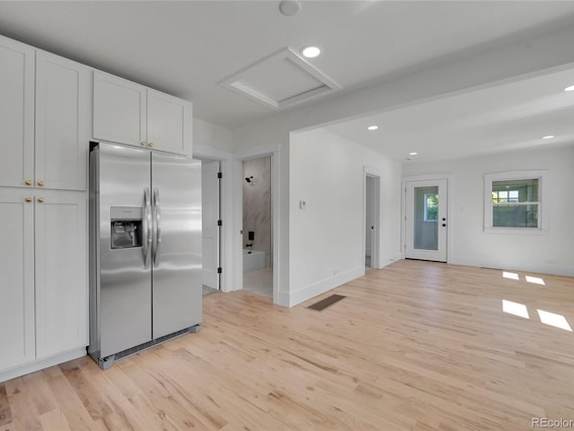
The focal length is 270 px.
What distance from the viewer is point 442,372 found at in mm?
2219

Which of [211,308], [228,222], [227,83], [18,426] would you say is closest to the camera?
[18,426]

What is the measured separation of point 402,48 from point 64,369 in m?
3.75

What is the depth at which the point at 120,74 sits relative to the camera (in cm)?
256

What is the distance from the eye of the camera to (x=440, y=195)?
6999mm

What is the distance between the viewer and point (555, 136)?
15.9ft

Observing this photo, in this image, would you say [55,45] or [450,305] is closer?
[55,45]

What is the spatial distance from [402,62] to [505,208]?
564cm

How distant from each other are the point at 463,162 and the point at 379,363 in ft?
20.1

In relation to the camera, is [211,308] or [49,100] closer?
[49,100]

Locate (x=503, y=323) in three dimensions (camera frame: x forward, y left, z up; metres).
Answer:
(3.23, -2.45, -1.22)

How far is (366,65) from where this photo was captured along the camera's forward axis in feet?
8.17

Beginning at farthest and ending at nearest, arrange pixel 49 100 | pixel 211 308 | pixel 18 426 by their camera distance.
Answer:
pixel 211 308 → pixel 49 100 → pixel 18 426

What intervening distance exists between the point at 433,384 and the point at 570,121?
4.42 metres

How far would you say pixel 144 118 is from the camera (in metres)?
2.57

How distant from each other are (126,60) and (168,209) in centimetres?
136

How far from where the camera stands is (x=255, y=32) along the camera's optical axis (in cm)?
202

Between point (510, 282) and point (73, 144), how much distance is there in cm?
668

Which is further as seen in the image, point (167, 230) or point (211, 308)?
point (211, 308)

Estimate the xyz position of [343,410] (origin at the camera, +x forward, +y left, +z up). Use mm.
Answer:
(1778, -355, -1250)

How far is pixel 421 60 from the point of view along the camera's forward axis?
7.94 ft

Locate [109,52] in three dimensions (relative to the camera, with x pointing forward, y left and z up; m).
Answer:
(2.21, 1.48, 1.36)

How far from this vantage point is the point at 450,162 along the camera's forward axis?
272 inches
